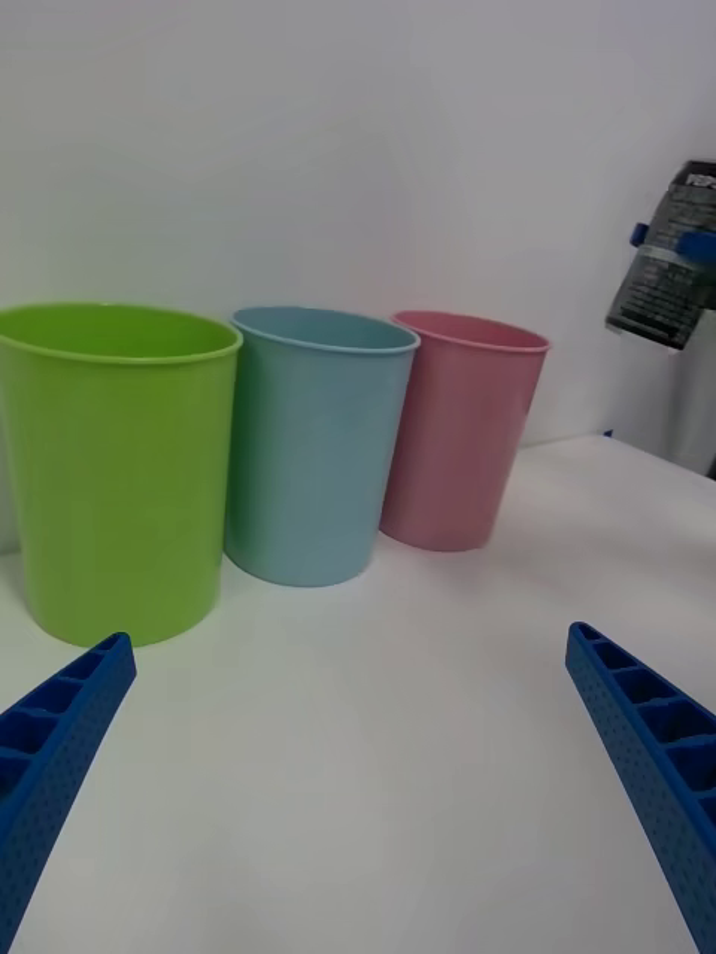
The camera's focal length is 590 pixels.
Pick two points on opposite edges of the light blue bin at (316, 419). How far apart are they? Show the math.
Real span: about 26.7 cm
Edge pixels: (317, 584), (326, 310)
Span in the image = sqrt((326 - 317)^2 + (584 - 310)^2) = 274 px
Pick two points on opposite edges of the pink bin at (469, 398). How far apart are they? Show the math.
Real span: about 25.9 cm
Edge pixels: (457, 550), (472, 318)
Span in the image = sqrt((472 - 457)^2 + (550 - 318)^2) = 232 px
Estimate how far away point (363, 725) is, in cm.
39.9
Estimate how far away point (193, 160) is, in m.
0.484
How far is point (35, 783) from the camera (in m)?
0.101
